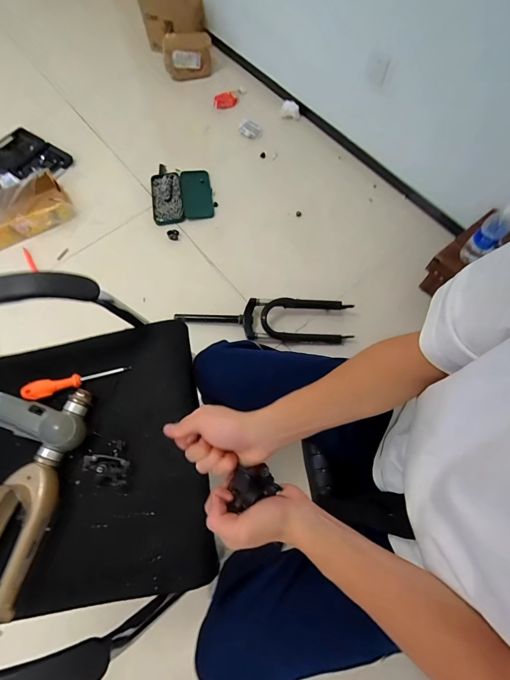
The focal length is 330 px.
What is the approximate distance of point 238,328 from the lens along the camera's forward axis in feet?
3.803

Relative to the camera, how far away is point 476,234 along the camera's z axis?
3.213ft

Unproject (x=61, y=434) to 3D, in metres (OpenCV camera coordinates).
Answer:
(-0.335, 0.164, 0.577)

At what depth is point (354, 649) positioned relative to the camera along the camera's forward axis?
17.99 inches

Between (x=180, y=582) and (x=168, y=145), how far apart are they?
164.2 cm

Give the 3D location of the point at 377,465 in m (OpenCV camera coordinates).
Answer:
(0.189, 0.192, 0.511)

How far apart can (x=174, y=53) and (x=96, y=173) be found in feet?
2.053

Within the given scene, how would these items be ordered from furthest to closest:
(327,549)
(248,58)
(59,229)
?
(248,58), (59,229), (327,549)

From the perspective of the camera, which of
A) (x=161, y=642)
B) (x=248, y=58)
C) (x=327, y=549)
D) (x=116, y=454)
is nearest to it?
(x=327, y=549)

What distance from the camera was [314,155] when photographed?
56.25 inches

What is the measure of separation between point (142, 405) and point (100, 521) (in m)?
0.197

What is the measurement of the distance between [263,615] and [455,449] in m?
0.369

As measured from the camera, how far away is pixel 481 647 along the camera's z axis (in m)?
0.293

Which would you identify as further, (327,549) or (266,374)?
(266,374)

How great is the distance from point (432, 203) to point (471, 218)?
16.2 cm

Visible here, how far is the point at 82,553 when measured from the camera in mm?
528

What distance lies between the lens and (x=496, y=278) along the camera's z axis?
313 millimetres

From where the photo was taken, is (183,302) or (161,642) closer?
(161,642)

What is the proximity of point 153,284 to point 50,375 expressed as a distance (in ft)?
2.093

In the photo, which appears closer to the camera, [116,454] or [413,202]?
[116,454]

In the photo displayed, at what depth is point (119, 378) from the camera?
2.124ft

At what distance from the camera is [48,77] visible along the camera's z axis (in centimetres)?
158.0

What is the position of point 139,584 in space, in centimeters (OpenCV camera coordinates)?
(-18.5, 39.0, 53.2)
